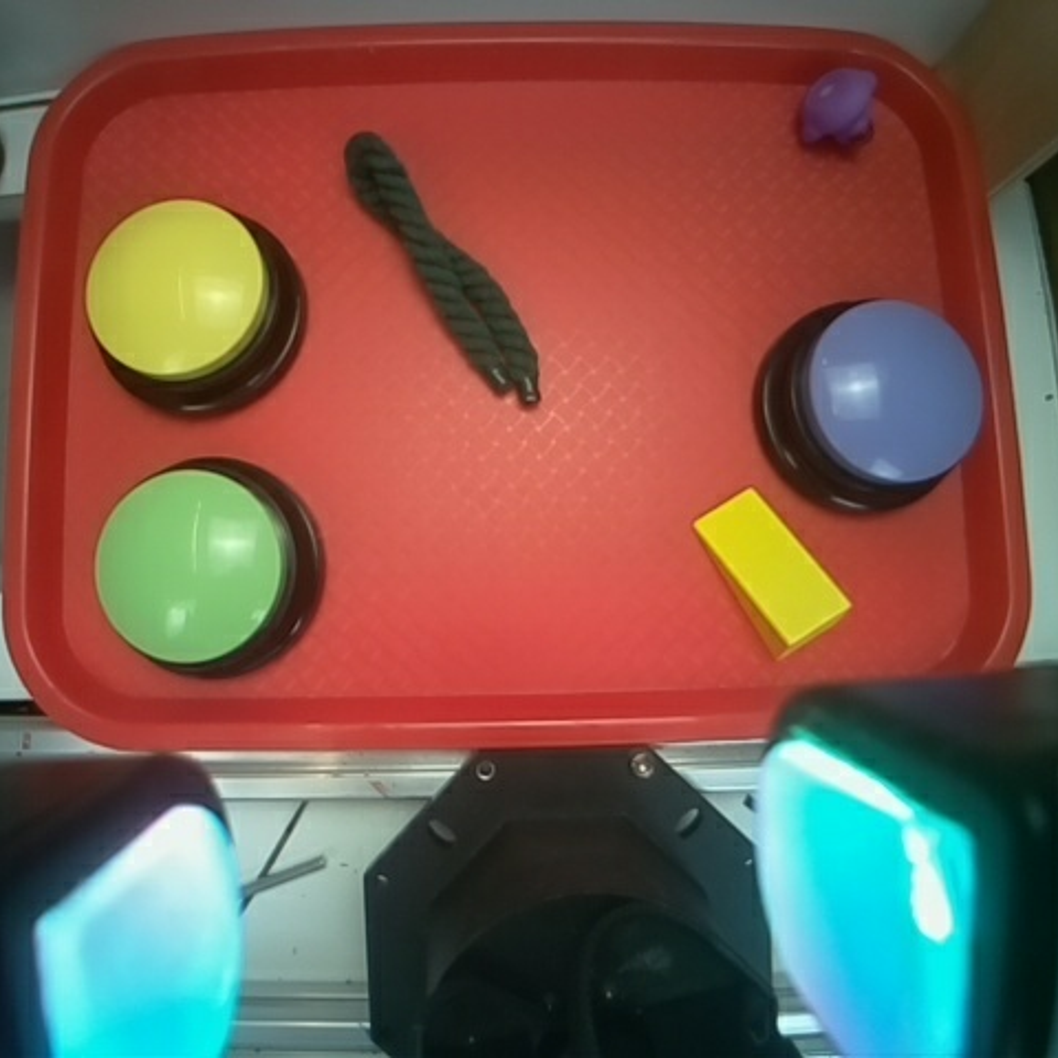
Which direction in the image, down or up, should the red tray at 527,594 be moved toward the yellow button at 175,292?
Answer:
up
Is the green button at 190,571 small enough across to fit between gripper fingers set to 10 cm? True or false?
Answer:
true
The green button at 190,571 is the destination. Which way should the red tray at 527,594 be pushed: left or right?
Answer:
left
When the red tray at 527,594 is moved to the yellow button at 175,292, does it go right or left in the photo?
Answer:
left
Picture-wise, is the green button at 190,571 up or down from the yellow button at 175,292?
Answer:
down
